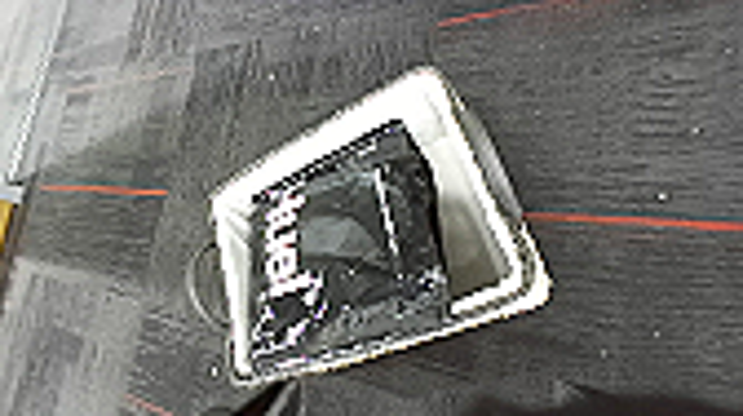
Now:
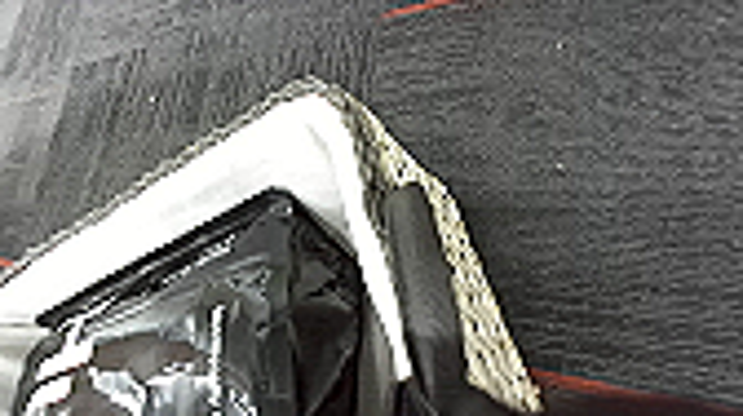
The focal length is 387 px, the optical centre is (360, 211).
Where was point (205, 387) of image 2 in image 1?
[380, 198]
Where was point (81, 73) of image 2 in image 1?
[205, 57]
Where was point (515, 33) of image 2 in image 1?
[518, 38]
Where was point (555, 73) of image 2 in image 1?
[537, 62]
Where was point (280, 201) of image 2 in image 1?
[399, 125]
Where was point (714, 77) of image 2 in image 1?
[616, 65]
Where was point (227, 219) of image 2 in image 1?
[370, 136]
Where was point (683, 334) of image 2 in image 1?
[591, 188]
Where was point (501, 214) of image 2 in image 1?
[507, 138]
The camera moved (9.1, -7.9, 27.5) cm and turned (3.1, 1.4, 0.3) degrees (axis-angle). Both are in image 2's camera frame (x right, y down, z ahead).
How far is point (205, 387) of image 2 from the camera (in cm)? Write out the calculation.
In image 1: (380, 198)
Lens distortion: small
With the camera's turn undone = (380, 198) rotated by (-3.1, -1.4, -0.3) degrees = (371, 219)
Parallax in y = 219 - 387 = -168 px
Pixels from centre = 219 - 211 = 8 px
Depth = (focal length × move down - pixels from centre × move ahead) / parallax = (387 × (-7.9) - 8 × 27.5) / (-168) = (-3057.3 - 220) / (-168) = -3277.3 / (-168) = 19.5 cm
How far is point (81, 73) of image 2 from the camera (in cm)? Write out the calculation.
In image 1: (205, 57)
Lens distortion: small
With the camera's turn undone = (205, 57) rotated by (-3.1, -1.4, -0.3) degrees = (196, 80)
Parallax in x = 196 - 81 = 115 px
Pixels from centre = 196 - 360 = -164 px
Depth = (focal length × move right - pixels from centre × move ahead) / parallax = (387 × 9.1 - (-164) × 27.5) / 115 = (3521.7 - (-4510)) / 115 = 8031.7 / 115 = 69.8 cm
